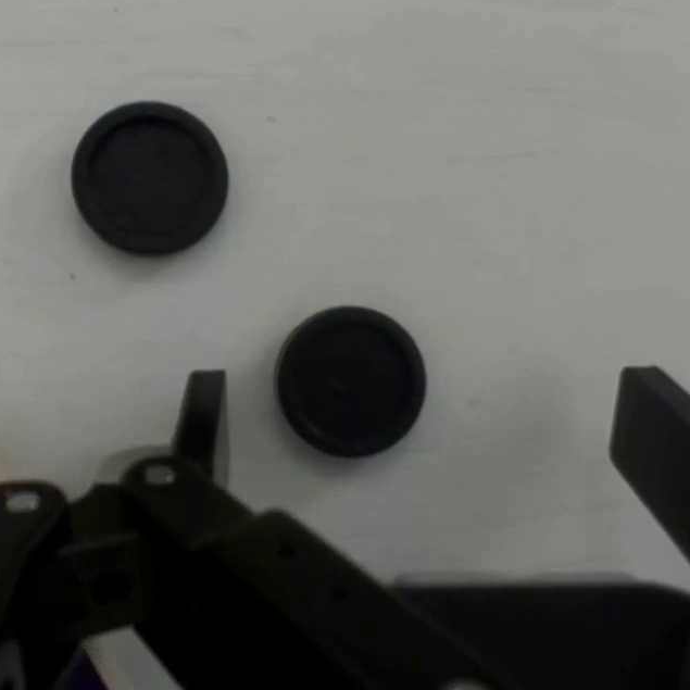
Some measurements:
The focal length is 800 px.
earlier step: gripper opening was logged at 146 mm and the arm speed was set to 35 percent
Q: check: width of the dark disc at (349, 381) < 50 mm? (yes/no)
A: Yes
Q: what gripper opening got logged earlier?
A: the gripper opening was logged at 146 mm.
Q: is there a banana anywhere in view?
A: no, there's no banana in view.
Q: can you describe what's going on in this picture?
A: a dark gripper reaches in from the bottom and right edges over a pale, lightly marked surface. two round black pieces with raised rims lie on it, one toward the upper left and the other near the middle between the gripper's fingers.
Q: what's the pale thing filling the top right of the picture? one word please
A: surface
